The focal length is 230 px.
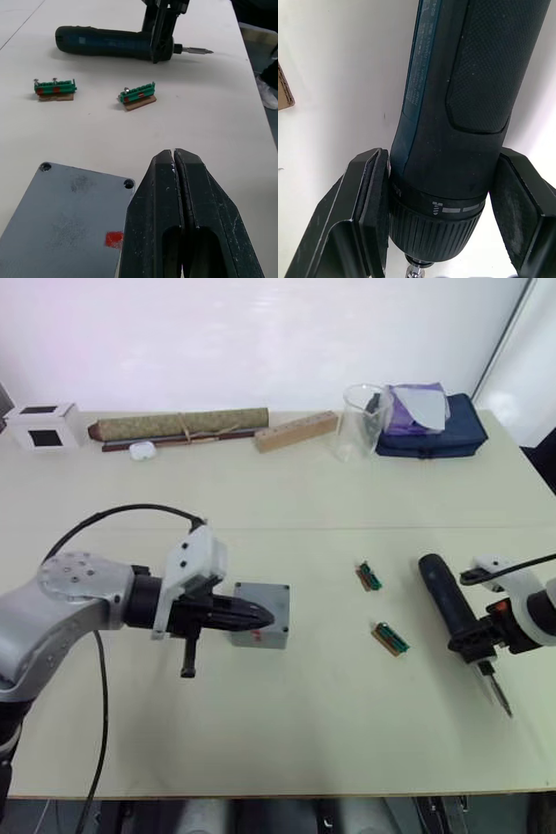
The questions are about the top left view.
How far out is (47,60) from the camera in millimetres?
343

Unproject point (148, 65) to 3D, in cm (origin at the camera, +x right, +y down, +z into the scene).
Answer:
(1.4, -11.5, 35.6)

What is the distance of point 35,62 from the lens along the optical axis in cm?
33.8

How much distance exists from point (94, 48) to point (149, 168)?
0.314 m

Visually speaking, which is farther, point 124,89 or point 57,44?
point 57,44

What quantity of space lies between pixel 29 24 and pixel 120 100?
244mm

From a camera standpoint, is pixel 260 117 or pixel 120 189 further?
pixel 260 117

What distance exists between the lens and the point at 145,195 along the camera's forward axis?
0.068 m

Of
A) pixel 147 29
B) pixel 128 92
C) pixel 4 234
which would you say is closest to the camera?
pixel 4 234

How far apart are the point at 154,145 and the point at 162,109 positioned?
61mm

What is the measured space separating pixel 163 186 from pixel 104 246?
9.5 cm

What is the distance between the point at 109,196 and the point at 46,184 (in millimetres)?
46

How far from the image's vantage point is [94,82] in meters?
0.321

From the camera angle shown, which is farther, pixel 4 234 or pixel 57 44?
pixel 57 44

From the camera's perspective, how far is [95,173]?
17.5 cm

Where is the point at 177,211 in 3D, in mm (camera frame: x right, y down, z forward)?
(10, 20, 61)

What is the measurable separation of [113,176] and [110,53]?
9.66 inches

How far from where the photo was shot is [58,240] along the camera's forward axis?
14.3cm

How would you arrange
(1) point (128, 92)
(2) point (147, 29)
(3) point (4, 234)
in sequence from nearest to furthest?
(3) point (4, 234) < (1) point (128, 92) < (2) point (147, 29)

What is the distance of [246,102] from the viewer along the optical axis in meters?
0.324

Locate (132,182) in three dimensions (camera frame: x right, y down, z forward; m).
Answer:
(-0.005, 0.032, 0.170)

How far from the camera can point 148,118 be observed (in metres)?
0.287

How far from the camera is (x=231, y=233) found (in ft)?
0.188
